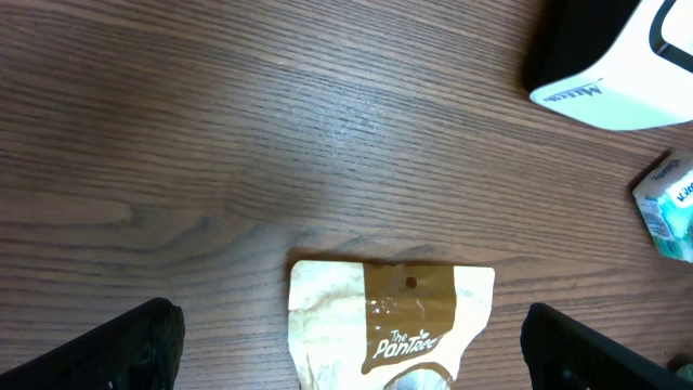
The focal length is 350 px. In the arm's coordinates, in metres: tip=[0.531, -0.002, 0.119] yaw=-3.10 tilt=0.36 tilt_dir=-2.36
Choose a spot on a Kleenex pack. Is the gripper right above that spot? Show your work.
Kleenex pack: pixel (663, 194)
Going straight down, the gripper lands at: (291, 210)
Gap right in the image ≈ 0.266 m
Gap up in the image ≈ 0.002 m
Image right, in the arm's axes = (cos(yaw), sin(yaw)) = (cos(-3.10), sin(-3.10)) = (-0.999, -0.042)
Image up, in the arm's axes = (-sin(yaw), cos(yaw)) = (0.042, -0.999)
Move = gap right · image right + gap up · image up = 0.266 · (-0.999, -0.042) + 0.002 · (0.042, -0.999) = (-0.266, -0.013) m
Target = tip + move = (0.531, -0.002) + (-0.266, -0.013) = (0.265, -0.015) m
Distance to move = √((-0.266)² + (-0.013)²) = 0.266 m
Lined up (within 0.02 m)? 0.266 ≥ 0.02, so no
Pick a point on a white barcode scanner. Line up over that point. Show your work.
White barcode scanner: pixel (614, 79)
Going straight down, the gripper lands at: (291, 210)
Gap right in the image ≈ 0.159 m
Gap up in the image ≈ 0.074 m
Image right, in the arm's axes = (cos(yaw), sin(yaw)) = (cos(-3.10), sin(-3.10)) = (-0.999, -0.042)
Image up, in the arm's axes = (-sin(yaw), cos(yaw)) = (0.042, -0.999)
Move = gap right · image right + gap up · image up = 0.159 · (-0.999, -0.042) + 0.074 · (0.042, -0.999) = (-0.156, -0.081) m
Target = tip + move = (0.531, -0.002) + (-0.156, -0.081) = (0.375, -0.083) m
Distance to move = √((-0.156)² + (-0.081)²) = 0.176 m
Lined up already (within 0.02 m)? 0.176 ≥ 0.02, so no
